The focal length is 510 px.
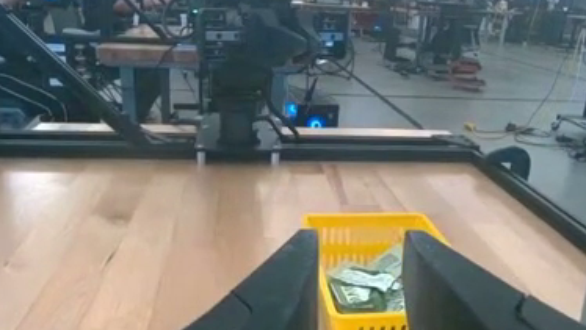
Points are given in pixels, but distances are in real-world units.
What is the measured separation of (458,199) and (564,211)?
12.6 centimetres

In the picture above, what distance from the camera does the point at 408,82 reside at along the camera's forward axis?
4472mm

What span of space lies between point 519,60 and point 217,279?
4.658m

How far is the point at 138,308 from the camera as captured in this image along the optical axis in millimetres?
399

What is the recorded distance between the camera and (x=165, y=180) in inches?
26.50

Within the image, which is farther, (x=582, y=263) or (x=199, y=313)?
(x=582, y=263)

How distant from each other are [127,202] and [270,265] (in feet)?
1.805

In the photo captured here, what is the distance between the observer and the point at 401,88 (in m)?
4.310

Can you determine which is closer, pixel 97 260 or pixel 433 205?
pixel 97 260

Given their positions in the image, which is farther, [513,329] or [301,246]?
[301,246]

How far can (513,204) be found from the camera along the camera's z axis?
0.643 metres

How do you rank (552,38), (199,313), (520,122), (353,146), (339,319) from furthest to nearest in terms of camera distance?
(552,38) > (520,122) > (353,146) > (199,313) > (339,319)

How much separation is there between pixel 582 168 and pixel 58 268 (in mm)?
3801

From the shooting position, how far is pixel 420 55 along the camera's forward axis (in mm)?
4567

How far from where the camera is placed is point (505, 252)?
513 millimetres

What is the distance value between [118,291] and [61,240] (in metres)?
0.122

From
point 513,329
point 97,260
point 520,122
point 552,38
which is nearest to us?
point 513,329

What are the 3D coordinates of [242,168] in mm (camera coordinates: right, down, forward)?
(-72, 5, 734)

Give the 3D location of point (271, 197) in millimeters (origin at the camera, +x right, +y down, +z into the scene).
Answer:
(-25, 41, 628)

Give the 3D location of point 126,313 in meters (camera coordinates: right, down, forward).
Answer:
(-0.129, 0.116, 0.394)

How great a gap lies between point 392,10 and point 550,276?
4343 millimetres

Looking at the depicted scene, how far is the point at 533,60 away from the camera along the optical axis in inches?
175.10

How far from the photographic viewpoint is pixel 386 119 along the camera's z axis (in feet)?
10.844
